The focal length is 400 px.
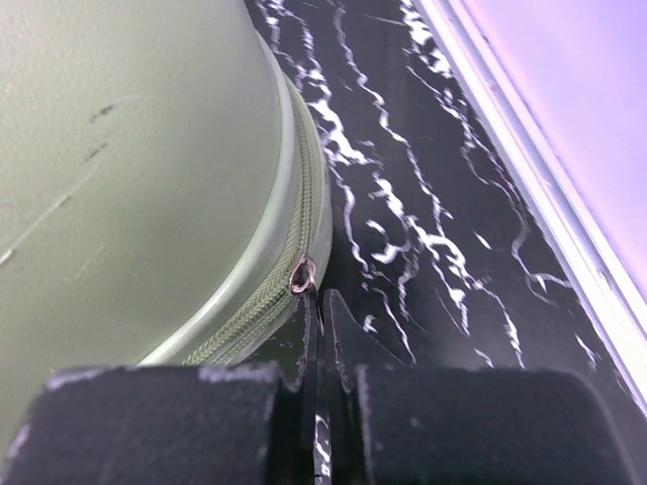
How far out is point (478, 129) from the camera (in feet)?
0.898

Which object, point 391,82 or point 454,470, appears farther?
point 391,82

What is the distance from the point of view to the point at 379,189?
0.887 ft

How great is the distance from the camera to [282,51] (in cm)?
31.3

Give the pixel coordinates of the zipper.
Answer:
(261, 304)

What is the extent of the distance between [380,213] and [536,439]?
240mm

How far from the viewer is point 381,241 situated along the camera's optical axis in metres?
0.260

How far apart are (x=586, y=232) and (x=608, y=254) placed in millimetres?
18

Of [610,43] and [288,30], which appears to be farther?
[288,30]

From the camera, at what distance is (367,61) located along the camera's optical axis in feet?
0.985

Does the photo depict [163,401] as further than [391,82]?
No

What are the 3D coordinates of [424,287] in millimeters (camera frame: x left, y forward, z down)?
(-61, 249, 25)

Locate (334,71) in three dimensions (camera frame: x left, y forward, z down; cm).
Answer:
(-0.5, 30.1, -13.4)

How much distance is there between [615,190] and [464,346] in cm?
14.4

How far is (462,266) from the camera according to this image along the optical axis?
0.818 ft

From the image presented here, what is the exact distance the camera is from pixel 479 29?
0.314 meters

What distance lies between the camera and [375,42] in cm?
30.4

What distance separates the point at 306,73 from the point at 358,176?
97mm
